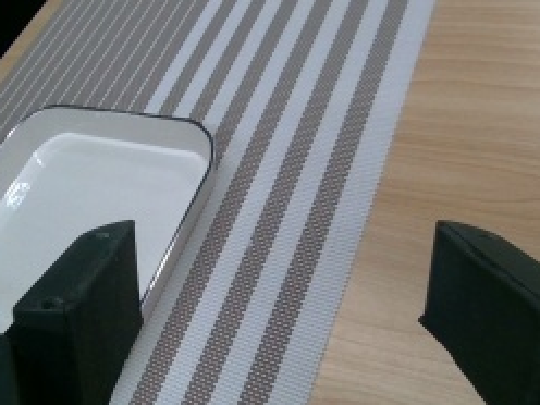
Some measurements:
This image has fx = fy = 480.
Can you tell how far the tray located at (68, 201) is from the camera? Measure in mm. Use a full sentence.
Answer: The camera is separated from the tray located at (68, 201) by 265 millimetres.
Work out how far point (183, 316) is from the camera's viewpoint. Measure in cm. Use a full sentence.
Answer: The range from the camera to point (183, 316) is 20.5 centimetres.
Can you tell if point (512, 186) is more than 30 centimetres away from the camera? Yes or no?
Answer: No
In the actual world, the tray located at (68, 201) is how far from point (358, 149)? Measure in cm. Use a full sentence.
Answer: Taking depth into account, the tray located at (68, 201) and point (358, 149) are 16.3 centimetres apart.
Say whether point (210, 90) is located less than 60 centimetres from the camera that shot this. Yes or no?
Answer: Yes
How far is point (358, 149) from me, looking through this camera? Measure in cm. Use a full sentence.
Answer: Relative to the camera, point (358, 149) sits at a depth of 22.9 centimetres.
